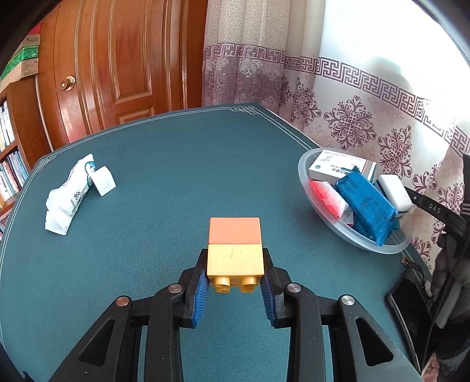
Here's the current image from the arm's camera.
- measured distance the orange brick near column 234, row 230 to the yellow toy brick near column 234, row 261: 2 centimeters
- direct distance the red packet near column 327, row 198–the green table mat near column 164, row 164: 25 centimeters
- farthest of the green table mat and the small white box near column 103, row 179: the green table mat
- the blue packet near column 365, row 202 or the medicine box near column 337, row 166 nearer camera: the blue packet
